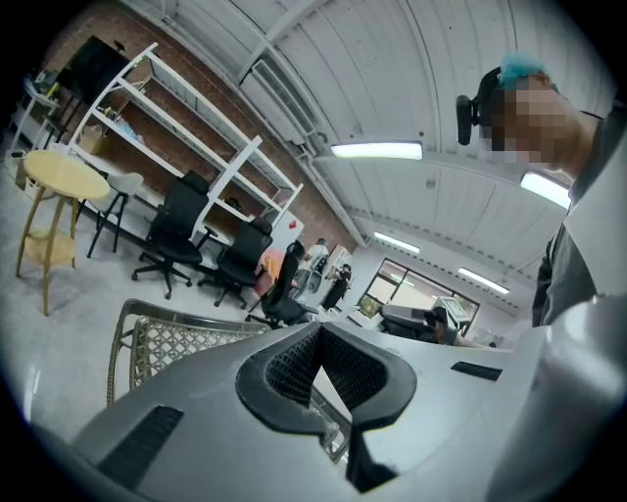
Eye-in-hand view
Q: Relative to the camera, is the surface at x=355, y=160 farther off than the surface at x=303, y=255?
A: Yep.
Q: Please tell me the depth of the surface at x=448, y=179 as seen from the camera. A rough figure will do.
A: 1.5 m.
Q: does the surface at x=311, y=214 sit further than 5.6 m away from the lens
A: Nope.
